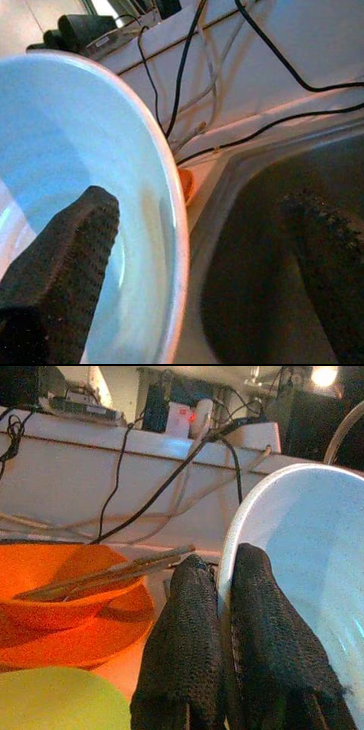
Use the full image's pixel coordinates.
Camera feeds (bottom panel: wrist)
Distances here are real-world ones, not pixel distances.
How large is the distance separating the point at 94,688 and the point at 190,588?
213mm

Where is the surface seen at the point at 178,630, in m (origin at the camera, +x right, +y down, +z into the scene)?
(-0.001, 0.017, 0.063)

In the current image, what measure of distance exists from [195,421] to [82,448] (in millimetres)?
202

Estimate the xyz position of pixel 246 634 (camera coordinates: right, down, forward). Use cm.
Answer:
(1.4, 1.9, 6.7)

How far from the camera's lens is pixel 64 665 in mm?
285

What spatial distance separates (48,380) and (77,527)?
10.69 inches

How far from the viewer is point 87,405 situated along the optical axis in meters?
0.458

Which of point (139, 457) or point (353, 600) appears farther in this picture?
point (139, 457)

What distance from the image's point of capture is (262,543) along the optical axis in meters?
0.144

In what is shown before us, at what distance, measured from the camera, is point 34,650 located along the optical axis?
0.305 meters

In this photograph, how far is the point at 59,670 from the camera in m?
0.259

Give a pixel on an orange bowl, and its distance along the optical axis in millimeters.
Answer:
(41,583), 409 millimeters

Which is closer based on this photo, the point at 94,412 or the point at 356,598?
the point at 356,598

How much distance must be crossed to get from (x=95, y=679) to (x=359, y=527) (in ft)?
0.729

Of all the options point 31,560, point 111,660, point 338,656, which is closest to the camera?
point 338,656

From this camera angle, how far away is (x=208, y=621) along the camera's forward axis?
65mm

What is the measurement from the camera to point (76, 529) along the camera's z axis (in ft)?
1.785

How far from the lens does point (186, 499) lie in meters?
0.571
